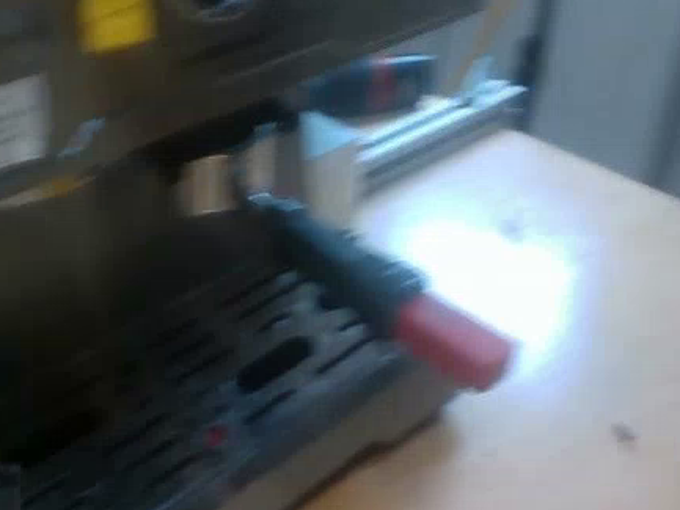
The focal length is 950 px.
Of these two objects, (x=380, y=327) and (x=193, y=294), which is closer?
(x=380, y=327)

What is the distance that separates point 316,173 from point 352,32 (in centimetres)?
25.8

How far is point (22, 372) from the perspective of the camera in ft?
1.527

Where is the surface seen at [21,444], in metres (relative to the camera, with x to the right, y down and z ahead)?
(-0.146, 0.087, 0.434)

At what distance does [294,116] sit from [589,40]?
1.067 meters

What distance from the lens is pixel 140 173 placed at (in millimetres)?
475

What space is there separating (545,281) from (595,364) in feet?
0.292

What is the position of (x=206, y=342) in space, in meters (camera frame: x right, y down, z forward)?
(-0.071, 0.047, 0.501)

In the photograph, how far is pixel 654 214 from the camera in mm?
735

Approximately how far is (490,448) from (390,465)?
5.8cm

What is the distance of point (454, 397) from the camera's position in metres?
0.542

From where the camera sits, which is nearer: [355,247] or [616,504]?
[355,247]

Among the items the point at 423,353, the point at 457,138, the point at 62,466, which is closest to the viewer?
the point at 423,353

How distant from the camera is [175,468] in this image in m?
0.426

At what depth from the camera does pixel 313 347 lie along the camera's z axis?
0.501m

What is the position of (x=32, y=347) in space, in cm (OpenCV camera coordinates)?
(-15.0, 4.5, 46.4)

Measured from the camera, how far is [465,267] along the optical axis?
2.190 feet

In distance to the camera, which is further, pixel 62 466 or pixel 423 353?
pixel 62 466

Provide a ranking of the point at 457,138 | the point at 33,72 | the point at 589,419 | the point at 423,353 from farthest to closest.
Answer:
the point at 457,138 > the point at 589,419 > the point at 423,353 > the point at 33,72

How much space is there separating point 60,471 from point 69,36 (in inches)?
8.56

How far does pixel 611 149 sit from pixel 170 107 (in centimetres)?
124.8

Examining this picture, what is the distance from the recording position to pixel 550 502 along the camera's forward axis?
1.606 feet

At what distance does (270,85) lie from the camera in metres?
0.356
